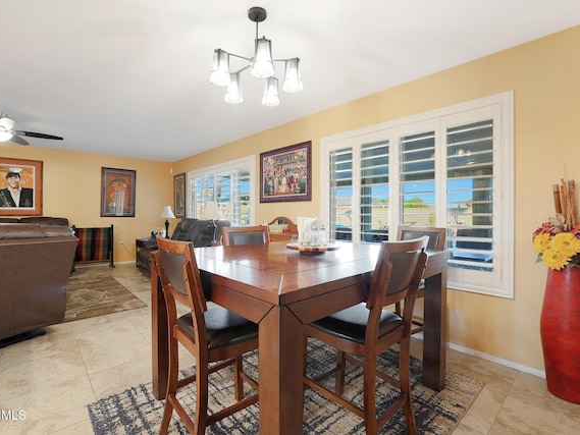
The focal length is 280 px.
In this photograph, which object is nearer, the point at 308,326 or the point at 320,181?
the point at 308,326

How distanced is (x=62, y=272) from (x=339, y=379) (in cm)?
244

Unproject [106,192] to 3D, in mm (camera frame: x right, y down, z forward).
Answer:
(-3946, -550, 5839)

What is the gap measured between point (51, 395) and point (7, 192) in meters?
5.16

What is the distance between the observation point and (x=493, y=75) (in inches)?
88.3

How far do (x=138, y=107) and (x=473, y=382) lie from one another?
13.3ft

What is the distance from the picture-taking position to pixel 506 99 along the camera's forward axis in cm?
218

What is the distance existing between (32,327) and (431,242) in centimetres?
339

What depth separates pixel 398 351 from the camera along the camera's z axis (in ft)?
7.62

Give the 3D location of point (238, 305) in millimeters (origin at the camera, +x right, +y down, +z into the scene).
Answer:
(-193, 322, 1022)

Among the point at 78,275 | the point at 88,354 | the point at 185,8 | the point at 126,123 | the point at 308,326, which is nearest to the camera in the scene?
the point at 308,326

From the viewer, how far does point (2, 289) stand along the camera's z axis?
6.74 ft

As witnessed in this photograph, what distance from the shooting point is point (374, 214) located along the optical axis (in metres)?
2.96

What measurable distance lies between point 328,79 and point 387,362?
2468 mm

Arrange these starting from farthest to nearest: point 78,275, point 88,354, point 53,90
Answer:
1. point 78,275
2. point 53,90
3. point 88,354

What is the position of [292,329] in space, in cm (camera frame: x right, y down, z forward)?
(0, 35, 88)

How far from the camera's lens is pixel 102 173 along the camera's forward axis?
19.0 ft

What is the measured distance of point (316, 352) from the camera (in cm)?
228

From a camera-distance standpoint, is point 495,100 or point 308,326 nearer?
point 308,326

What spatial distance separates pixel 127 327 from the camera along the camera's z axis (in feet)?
8.78

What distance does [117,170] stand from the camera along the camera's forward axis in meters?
5.96

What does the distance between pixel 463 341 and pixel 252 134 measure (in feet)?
12.2

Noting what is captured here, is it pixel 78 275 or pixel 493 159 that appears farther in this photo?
pixel 78 275
